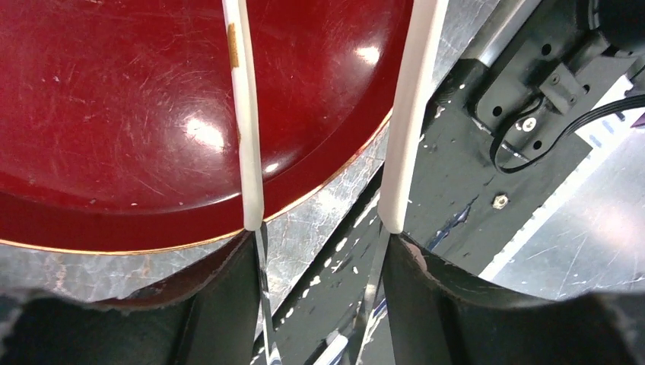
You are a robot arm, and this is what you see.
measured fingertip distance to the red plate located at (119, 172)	4.4 inches.
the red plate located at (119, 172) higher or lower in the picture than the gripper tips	Higher.
